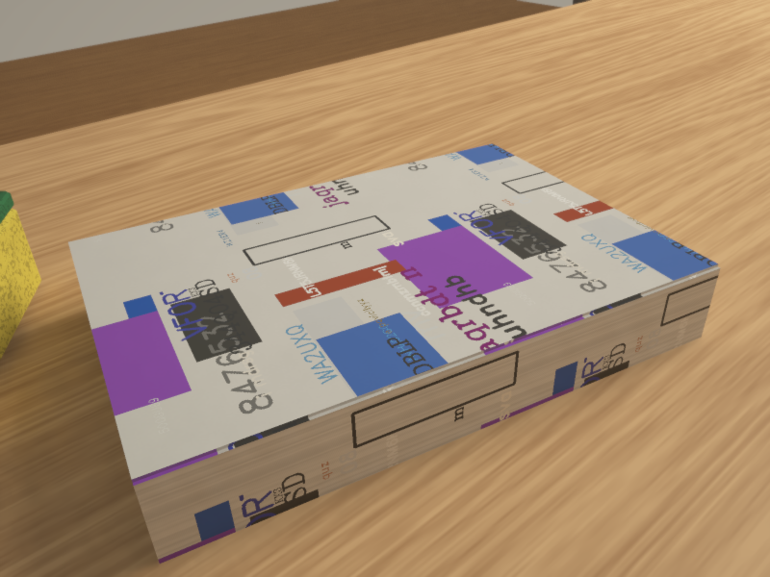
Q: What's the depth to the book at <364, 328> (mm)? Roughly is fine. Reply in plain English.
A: It's 191mm away.
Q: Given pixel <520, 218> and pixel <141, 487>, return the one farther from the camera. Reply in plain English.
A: I'd go with pixel <520, 218>.
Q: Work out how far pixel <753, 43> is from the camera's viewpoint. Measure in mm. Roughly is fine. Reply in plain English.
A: The camera is 553mm from pixel <753, 43>.
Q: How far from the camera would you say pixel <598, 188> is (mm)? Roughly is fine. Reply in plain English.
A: That's 330mm.
